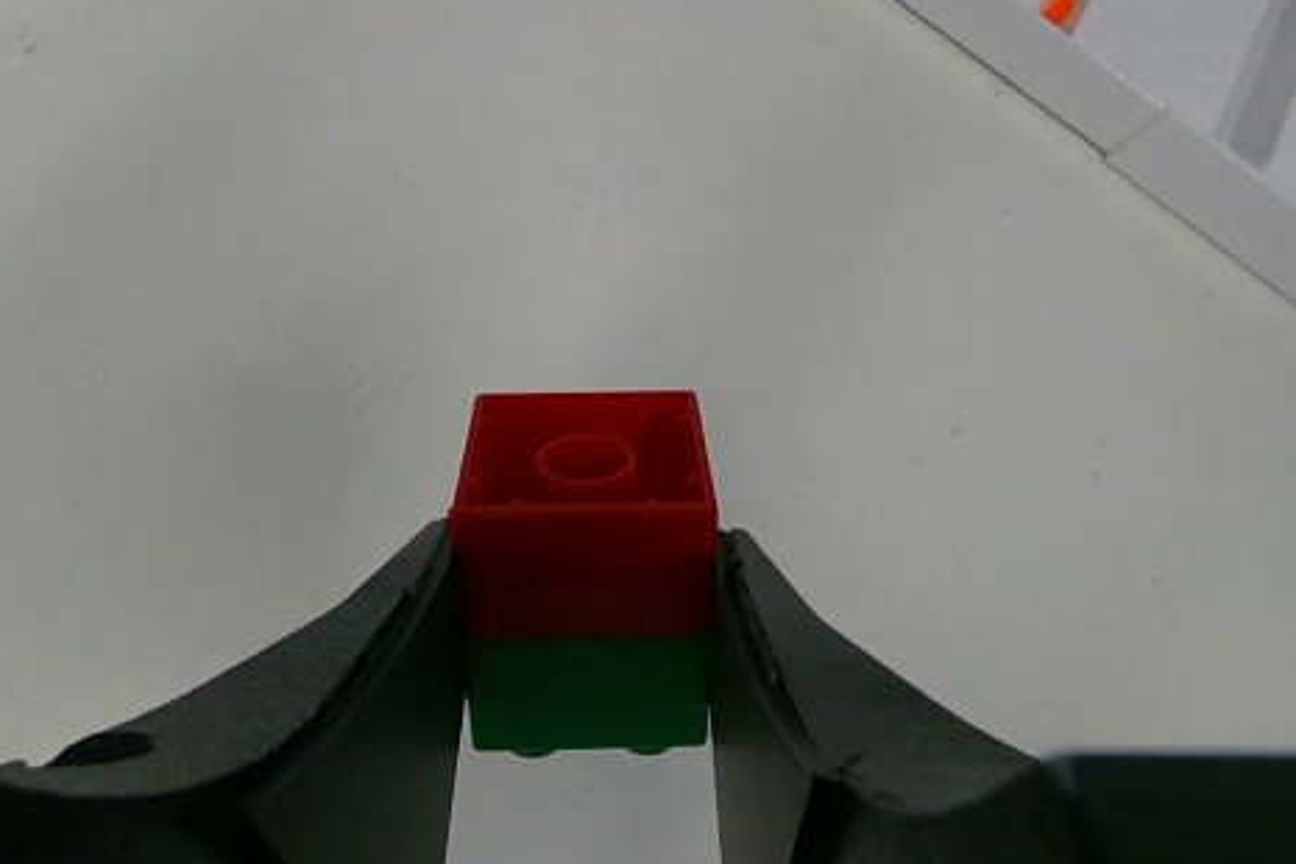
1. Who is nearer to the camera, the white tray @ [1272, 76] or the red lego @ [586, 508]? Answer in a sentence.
Of the red lego @ [586, 508] and the white tray @ [1272, 76], the one nearer the lens is the red lego.
